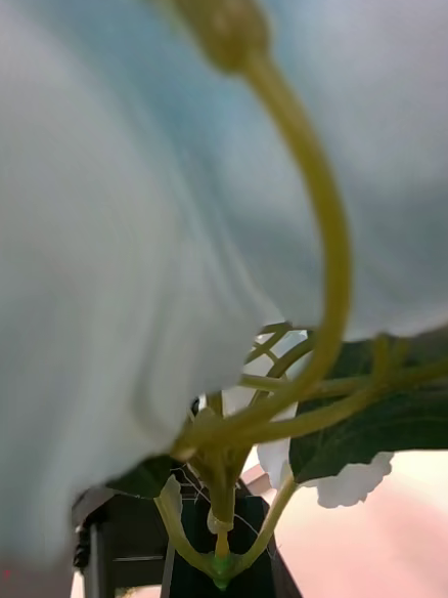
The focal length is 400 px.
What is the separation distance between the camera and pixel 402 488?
0.468 m

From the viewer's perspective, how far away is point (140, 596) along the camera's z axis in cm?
49.8

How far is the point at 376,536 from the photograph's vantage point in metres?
0.431

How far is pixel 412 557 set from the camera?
394 mm

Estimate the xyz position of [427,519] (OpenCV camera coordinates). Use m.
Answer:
(0.216, 0.235, 0.422)

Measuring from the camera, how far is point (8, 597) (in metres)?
1.685

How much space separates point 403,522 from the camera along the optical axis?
43.0 centimetres

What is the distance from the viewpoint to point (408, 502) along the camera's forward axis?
45.0cm

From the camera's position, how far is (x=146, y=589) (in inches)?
19.81

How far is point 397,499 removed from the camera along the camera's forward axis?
458 millimetres
